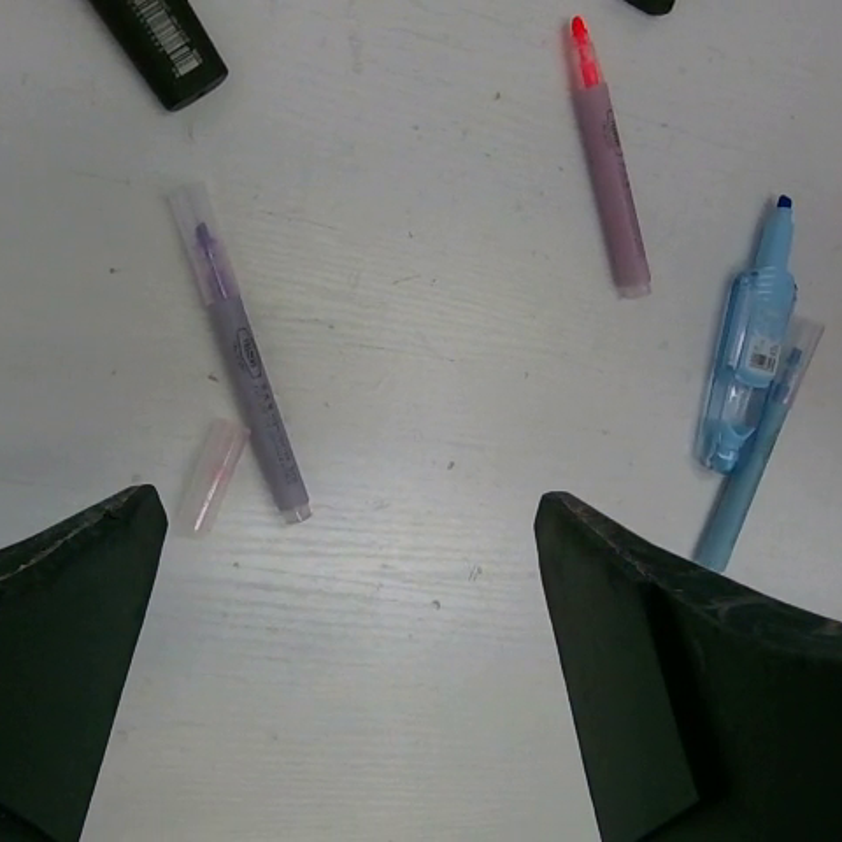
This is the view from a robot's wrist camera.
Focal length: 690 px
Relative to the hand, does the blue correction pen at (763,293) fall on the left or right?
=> Right.
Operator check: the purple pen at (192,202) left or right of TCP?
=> Left.
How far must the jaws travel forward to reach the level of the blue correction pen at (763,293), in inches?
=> Around 5.4 in.
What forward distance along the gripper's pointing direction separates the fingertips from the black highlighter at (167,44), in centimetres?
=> Around 14.3 cm.
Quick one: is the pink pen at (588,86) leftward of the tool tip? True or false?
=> False.
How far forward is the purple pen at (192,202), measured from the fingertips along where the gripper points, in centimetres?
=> Around 12.1 cm.
